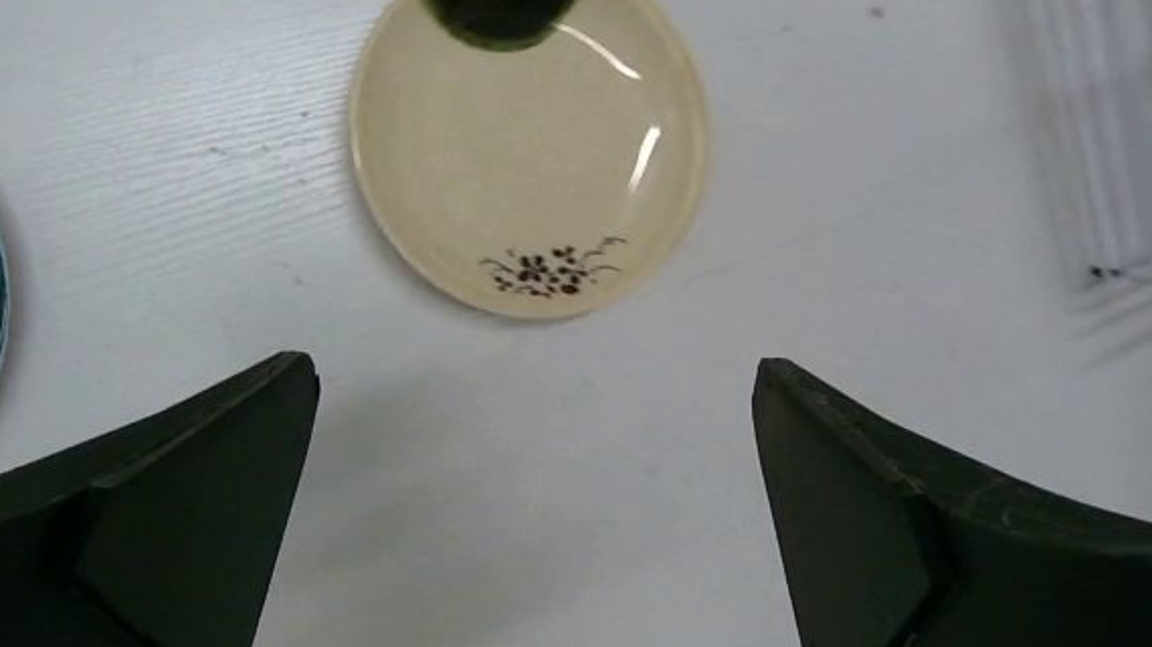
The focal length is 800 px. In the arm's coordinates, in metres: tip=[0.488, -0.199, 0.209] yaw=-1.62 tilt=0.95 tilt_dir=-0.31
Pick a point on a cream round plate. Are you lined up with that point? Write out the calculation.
Cream round plate: pixel (530, 132)
Spot straight below the gripper: (395, 333)
Gap right in the picture ≈ 0.058 m
Gap up in the picture ≈ 0.087 m
Picture right, in the arm's axes = (cos(yaw), sin(yaw)) = (cos(-1.62), sin(-1.62)) = (-0.049, -0.999)
Picture up, in the arm's axes = (-sin(yaw), cos(yaw)) = (0.999, -0.049)
Move = gap right · picture right + gap up · picture up = 0.058 · (-0.049, -0.999) + 0.087 · (0.999, -0.049) = (0.084, -0.062) m
Goal = tip + move = (0.488, -0.199) + (0.084, -0.062) = (0.572, -0.261) m
Length of the move = √(0.084² + (-0.062)²) = 0.104 m
Lined up (within 0.02 m)? 0.104 ≥ 0.02, so no
